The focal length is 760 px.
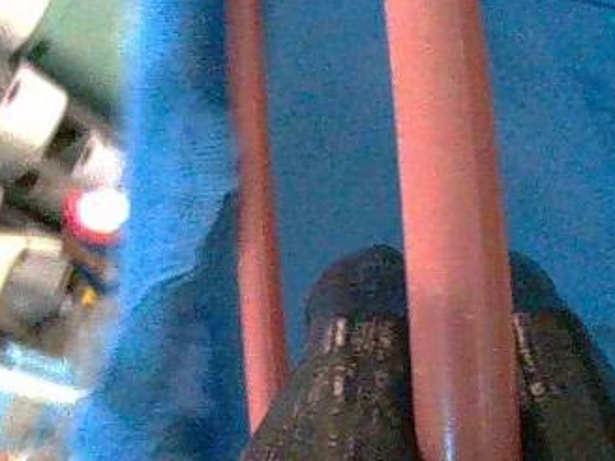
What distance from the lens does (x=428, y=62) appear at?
0.067m

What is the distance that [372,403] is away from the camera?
64 mm

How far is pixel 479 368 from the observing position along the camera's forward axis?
2.43 inches

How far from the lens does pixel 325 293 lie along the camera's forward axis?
0.081 metres

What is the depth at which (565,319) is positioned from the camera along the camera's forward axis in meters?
0.072

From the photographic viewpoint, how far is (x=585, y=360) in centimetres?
6.7

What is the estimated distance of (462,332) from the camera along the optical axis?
0.204 feet

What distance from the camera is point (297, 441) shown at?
0.205 feet

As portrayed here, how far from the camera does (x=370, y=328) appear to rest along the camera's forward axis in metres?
0.071
